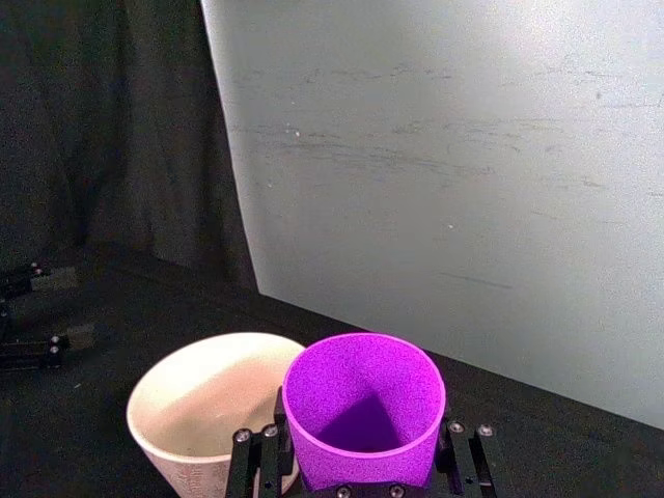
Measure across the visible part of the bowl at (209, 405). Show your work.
True span: about 12.3 cm
Edges: (160, 472), (250, 333)
Span in pixels = sqrt((250 - 160)^2 + (472 - 333)^2) = 166 px
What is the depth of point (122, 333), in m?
0.50
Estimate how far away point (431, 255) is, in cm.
73.9
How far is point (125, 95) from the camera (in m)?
0.79
